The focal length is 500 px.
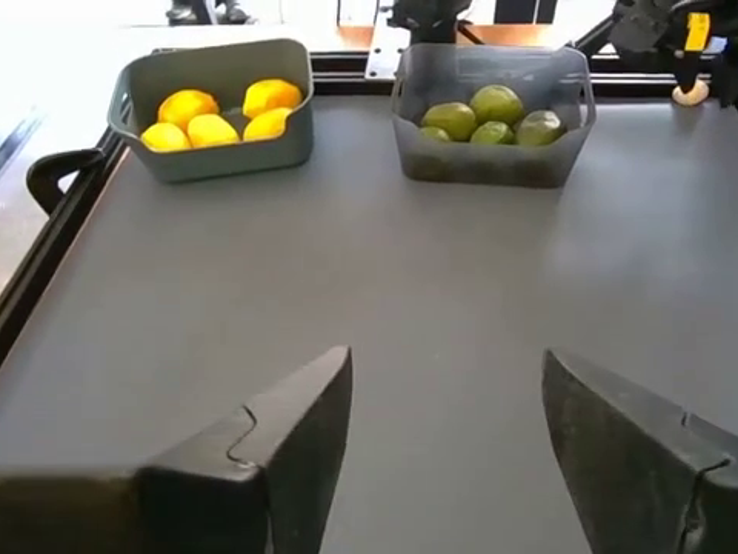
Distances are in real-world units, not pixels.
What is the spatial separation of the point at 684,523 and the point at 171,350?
16.86 inches

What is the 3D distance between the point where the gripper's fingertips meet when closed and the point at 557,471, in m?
0.286

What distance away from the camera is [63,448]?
0.389 meters

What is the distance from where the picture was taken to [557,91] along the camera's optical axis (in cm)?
53.5

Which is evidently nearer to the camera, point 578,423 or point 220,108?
point 578,423

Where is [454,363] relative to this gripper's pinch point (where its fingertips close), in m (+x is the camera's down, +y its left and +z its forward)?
(0.050, -0.051, 0.291)

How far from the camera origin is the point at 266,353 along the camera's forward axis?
42.2 centimetres

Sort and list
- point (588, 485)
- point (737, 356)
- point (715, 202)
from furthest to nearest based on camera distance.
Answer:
point (715, 202)
point (737, 356)
point (588, 485)

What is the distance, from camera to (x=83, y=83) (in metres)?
2.319

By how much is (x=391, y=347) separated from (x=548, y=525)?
0.571 feet

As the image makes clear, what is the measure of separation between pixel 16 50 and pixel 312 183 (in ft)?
9.043

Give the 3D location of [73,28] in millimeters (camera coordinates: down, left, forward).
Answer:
(-1259, 1495, 2629)

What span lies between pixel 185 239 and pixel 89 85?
88.32 inches

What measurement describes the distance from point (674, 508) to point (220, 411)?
0.377 m

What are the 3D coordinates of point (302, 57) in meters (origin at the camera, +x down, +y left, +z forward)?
(-0.246, 0.074, 0.566)

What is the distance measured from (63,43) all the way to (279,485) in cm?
311.2

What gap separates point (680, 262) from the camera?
438 mm

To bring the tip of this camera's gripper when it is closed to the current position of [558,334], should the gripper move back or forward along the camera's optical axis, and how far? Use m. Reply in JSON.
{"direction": "forward", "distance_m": 0.298}

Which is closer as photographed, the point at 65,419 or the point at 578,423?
the point at 578,423

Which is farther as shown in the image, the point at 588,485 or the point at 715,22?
the point at 715,22

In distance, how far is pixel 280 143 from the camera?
0.522 meters

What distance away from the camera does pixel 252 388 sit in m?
0.404

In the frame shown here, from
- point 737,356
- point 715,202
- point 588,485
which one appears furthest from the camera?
point 715,202

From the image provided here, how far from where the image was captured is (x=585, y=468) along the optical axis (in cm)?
8.3

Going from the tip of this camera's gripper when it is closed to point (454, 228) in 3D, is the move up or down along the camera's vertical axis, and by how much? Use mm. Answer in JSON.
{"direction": "up", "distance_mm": 68}

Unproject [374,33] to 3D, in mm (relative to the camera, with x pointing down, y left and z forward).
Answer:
(-329, -8, 674)

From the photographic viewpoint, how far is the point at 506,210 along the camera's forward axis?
1.621ft
